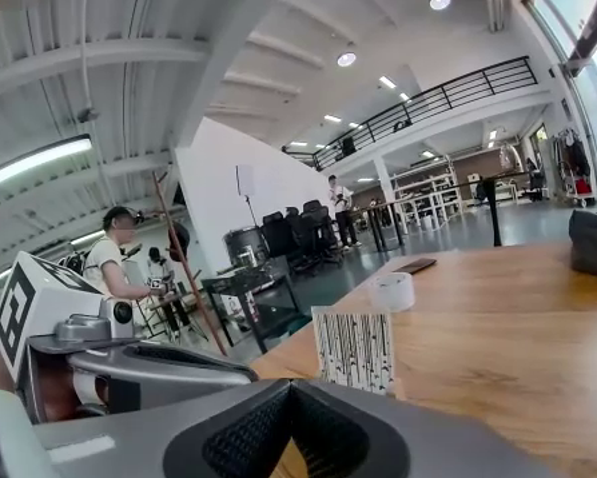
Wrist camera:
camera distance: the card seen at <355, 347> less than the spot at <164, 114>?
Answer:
yes
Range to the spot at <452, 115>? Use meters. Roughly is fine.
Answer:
4.0
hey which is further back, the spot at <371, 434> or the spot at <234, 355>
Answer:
spot at <234, 355>
